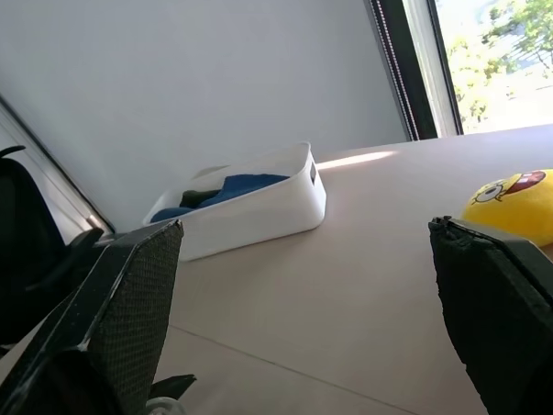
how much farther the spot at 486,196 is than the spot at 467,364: 25 cm
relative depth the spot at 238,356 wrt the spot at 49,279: -52 cm
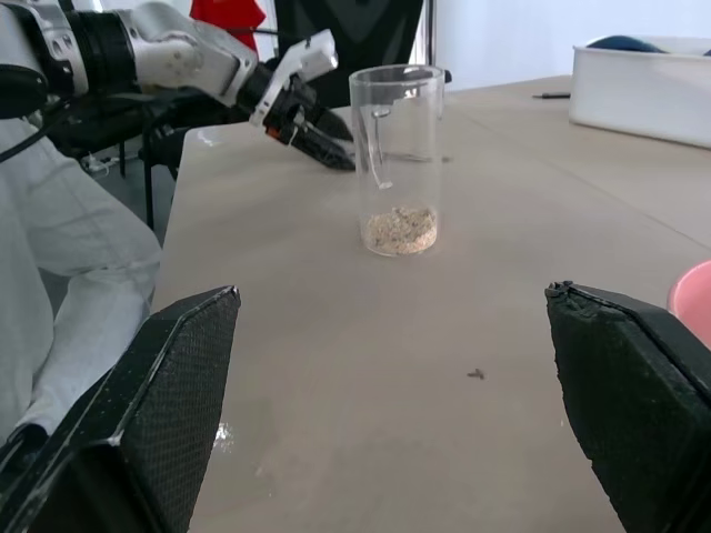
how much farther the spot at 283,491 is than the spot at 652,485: 10 cm
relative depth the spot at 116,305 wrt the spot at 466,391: 54 cm
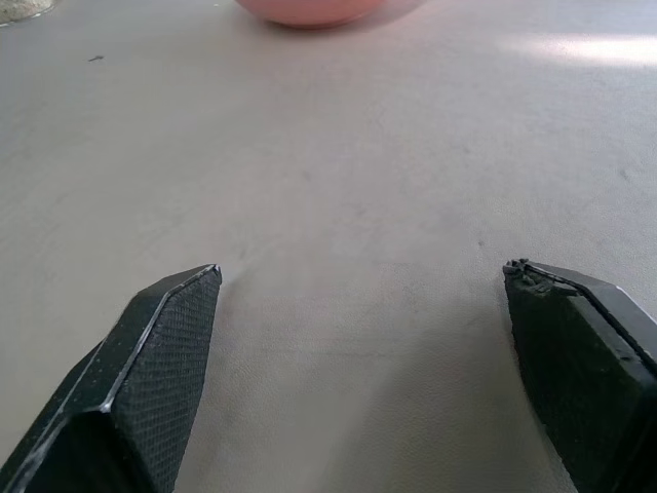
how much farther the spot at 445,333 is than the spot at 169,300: 2 cm
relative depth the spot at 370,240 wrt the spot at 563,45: -5 cm
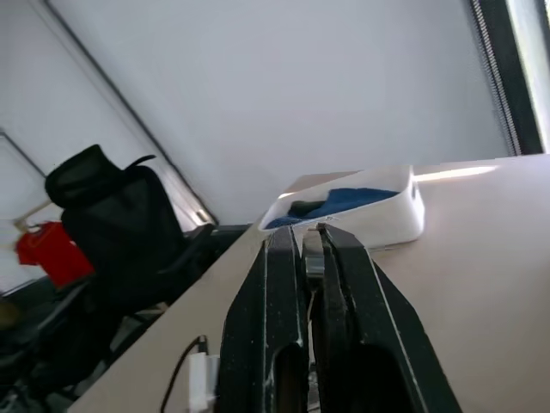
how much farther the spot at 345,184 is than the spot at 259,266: 53 cm
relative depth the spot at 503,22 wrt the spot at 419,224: 12 cm
